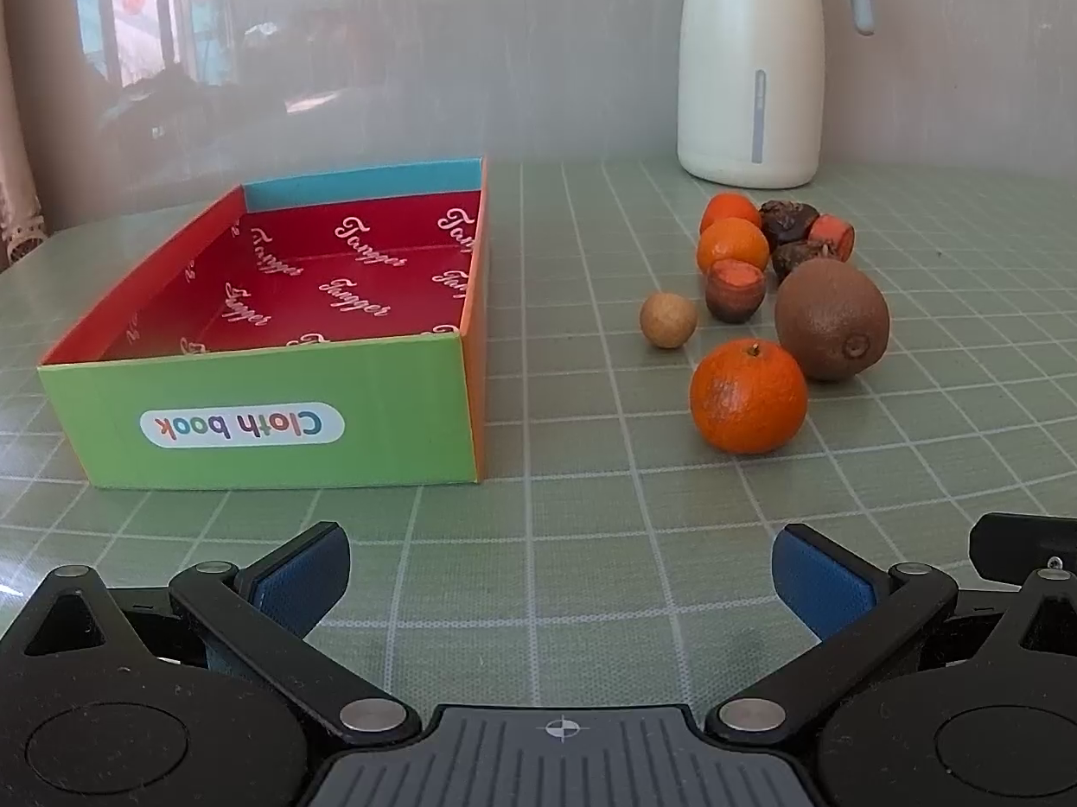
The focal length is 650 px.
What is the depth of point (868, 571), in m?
0.099
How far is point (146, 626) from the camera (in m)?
0.079
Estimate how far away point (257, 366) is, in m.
0.183
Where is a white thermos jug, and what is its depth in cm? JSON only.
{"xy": [753, 8], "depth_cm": 43.9}
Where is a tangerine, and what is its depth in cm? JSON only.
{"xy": [748, 394], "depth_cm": 21.0}
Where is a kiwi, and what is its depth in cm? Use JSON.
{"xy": [830, 308], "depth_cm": 24.3}
